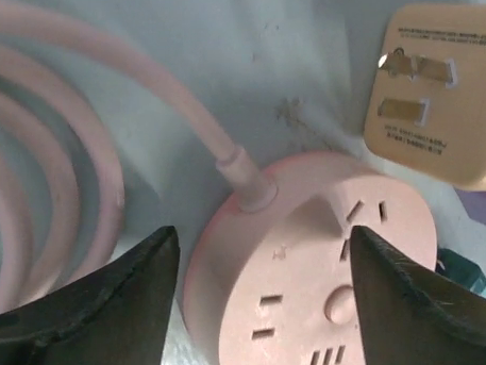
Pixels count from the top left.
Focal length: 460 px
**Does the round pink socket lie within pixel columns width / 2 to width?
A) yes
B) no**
A

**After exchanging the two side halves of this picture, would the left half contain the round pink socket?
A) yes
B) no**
A

